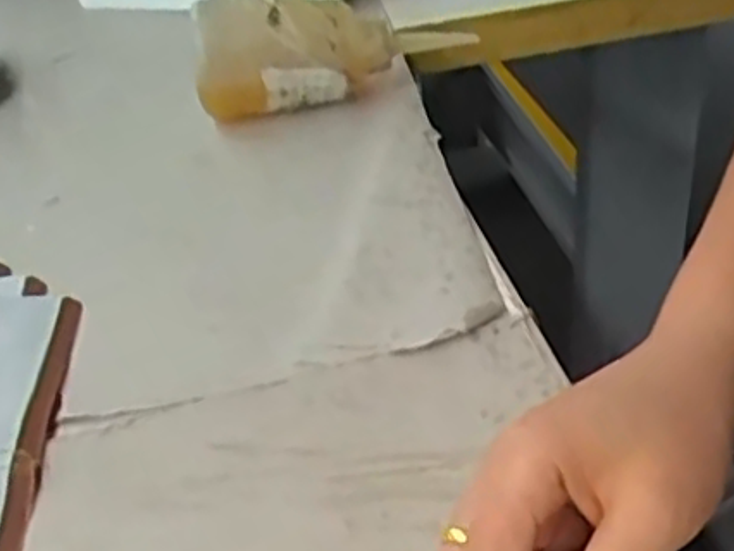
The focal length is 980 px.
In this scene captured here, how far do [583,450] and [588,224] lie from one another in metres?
0.80

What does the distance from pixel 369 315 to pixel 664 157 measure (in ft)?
2.27

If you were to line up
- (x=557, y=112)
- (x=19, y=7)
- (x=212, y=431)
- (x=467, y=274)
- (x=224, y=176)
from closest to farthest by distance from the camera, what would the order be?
1. (x=212, y=431)
2. (x=467, y=274)
3. (x=224, y=176)
4. (x=19, y=7)
5. (x=557, y=112)

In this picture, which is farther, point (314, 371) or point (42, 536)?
point (314, 371)

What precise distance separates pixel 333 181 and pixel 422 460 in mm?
213

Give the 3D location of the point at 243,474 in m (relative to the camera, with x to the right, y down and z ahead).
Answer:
(-0.046, 0.074, 0.366)

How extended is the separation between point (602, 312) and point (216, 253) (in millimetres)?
705

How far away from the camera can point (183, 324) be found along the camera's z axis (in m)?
0.45

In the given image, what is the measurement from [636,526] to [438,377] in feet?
0.47

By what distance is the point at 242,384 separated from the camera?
402 millimetres

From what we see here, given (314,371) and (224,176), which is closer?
(314,371)

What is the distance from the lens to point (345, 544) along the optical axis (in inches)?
13.14

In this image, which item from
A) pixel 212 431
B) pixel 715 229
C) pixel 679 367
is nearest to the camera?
pixel 679 367

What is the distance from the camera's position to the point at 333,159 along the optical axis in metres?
0.55

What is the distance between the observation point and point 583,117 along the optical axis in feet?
3.19

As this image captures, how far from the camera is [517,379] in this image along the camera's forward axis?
1.263 ft

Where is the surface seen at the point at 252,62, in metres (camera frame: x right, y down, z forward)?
(-0.062, -0.116, 0.552)

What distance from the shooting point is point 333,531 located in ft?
1.11

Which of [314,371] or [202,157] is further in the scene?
[202,157]

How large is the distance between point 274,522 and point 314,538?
0.02m

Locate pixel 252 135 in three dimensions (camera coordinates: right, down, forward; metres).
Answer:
(-0.067, -0.082, 0.591)

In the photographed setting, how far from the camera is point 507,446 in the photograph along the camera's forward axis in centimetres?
27.3

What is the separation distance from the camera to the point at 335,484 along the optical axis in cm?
35.6
